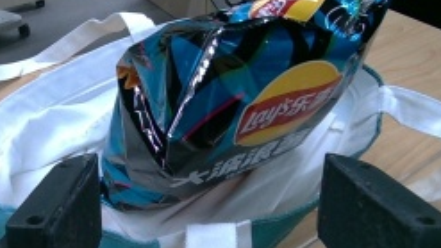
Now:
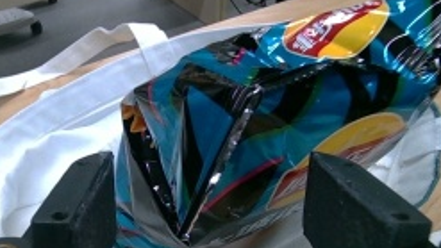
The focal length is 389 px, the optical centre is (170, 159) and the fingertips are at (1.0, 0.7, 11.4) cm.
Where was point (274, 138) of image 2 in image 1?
[236, 76]
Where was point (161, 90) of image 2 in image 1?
[151, 44]
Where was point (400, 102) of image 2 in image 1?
[333, 54]
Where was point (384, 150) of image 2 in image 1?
[329, 102]
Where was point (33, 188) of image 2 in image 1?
[34, 155]
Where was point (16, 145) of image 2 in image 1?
[20, 116]
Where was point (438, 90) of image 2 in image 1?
[365, 49]
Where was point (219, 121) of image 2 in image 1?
[194, 55]
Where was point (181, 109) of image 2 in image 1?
[166, 54]
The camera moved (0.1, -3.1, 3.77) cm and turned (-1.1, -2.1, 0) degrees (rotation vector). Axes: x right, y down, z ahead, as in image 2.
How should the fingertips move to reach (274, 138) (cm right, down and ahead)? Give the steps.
Same point in image 1: (236, 76)
Lens distortion: small
Without the rotation = (236, 76) rotated by (1.1, 2.1, 0) degrees = (251, 68)
Shift in y = 68 - 138 = -70 px
Pixels from centre = 68 - 159 = -91 px
Depth = (focal length * move down - pixels from centre * move ahead) / shift = (389 * (-3.1) - (-91) * 3.77) / (-70) = (-1205.9 - (-343.07)) / (-70) = -862.83 / (-70) = 12.3 cm
Right of the camera = (x - centre x) * depth / focal length = (274 - 170) * 12.3 / 389 = 3.3 cm
Down from the camera = (y - centre y) * depth / focal length = (138 - 159) * 12.3 / 389 = -0.7 cm
Offset = (right, down, depth) - fingertips = (3.3, -0.7, 12.3) - (1.0, 0.7, 11.4) = (2.3, -1.4, 0.9) cm
Between the fingers? maybe
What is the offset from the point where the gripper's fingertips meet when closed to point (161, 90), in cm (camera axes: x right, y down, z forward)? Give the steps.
Same point in image 1: (151, 44)
Lens distortion: small
Without the rotation = (151, 44) rotated by (1.1, 2.1, 0) degrees = (165, 36)
Shift in y = 36 - 90 = -54 px
Pixels from centre = 36 - 159 = -123 px
Depth = (focal length * move down - pixels from centre * move ahead) / shift = (389 * (-3.1) - (-123) * 3.77) / (-54) = (-1205.9 - (-463.71)) / (-54) = -742.19 / (-54) = 13.7 cm
Right of the camera = (x - centre x) * depth / focal length = (161 - 170) * 13.7 / 389 = -0.3 cm
Down from the camera = (y - centre y) * depth / focal length = (90 - 159) * 13.7 / 389 = -2.4 cm
Offset = (right, down, depth) - fingertips = (-0.3, -2.4, 13.7) - (1.0, 0.7, 11.4) = (-1.3, -3.1, 2.3) cm
Between the fingers? no
